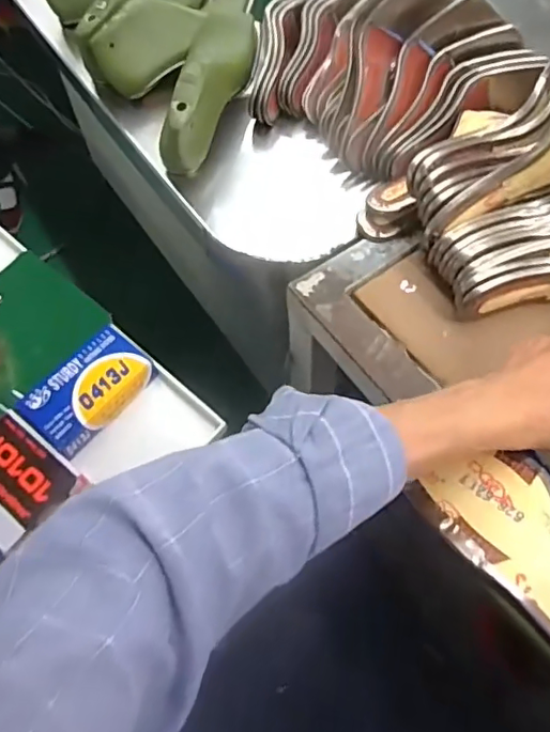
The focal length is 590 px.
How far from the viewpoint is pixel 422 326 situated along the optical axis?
53.4 centimetres

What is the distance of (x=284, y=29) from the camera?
657 millimetres

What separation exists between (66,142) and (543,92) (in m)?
1.510

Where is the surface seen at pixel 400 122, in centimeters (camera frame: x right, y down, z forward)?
(13.4, -25.9, 58.9)

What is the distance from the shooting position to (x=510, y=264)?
1.653ft

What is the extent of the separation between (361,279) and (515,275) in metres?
0.137

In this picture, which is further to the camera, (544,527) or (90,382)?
(90,382)

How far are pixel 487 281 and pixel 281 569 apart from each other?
0.303 meters

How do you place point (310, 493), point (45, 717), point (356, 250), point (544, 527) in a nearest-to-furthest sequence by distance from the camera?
point (45, 717)
point (310, 493)
point (544, 527)
point (356, 250)

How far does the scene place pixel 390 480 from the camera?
1.131 feet

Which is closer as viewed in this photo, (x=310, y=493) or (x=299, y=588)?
(x=310, y=493)

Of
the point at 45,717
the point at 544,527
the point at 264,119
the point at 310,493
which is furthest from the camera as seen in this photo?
the point at 264,119

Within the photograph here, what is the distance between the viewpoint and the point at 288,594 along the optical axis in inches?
24.25

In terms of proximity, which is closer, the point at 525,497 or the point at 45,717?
the point at 45,717

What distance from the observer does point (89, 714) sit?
0.241m

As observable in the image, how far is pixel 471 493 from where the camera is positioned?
15.17 inches

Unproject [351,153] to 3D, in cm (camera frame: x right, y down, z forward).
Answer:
(8.3, -23.1, 60.6)

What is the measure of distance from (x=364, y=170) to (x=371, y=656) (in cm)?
47.7

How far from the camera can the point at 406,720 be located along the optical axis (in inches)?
23.84

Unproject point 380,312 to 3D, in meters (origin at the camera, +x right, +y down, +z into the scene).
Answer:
(0.097, -0.053, 0.545)

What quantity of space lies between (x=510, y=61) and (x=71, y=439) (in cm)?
59.2

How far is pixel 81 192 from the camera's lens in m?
1.606

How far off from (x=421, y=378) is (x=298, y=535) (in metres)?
0.241
